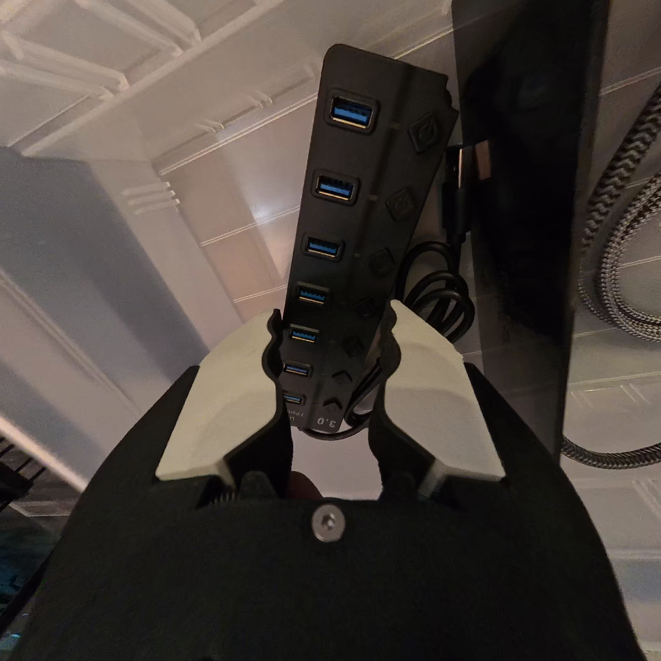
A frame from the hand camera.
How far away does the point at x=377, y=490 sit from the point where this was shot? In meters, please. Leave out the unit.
0.240

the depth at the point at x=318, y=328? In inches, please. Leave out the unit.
5.2

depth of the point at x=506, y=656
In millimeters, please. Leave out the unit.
36

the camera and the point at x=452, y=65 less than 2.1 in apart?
no

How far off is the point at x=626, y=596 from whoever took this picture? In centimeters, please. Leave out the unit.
14.1

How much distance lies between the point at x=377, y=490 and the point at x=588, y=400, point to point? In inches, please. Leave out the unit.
6.6

